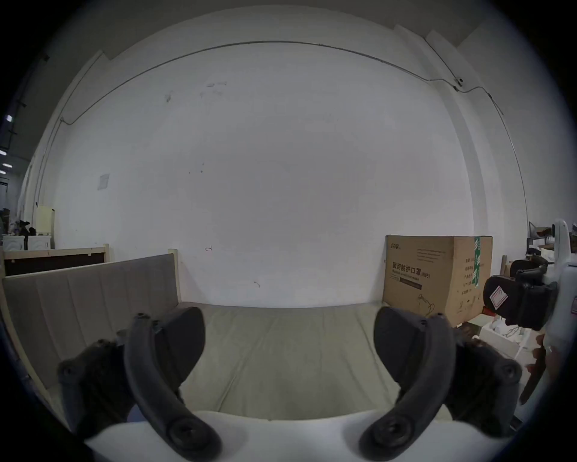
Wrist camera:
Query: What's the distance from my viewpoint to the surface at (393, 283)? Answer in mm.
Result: 1007 millimetres
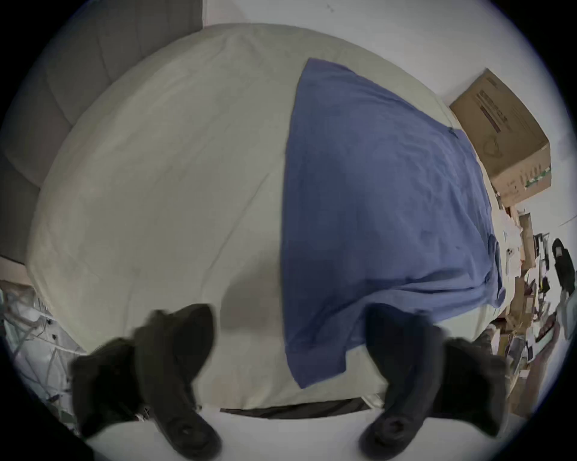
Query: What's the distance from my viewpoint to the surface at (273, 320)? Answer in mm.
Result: 120 millimetres
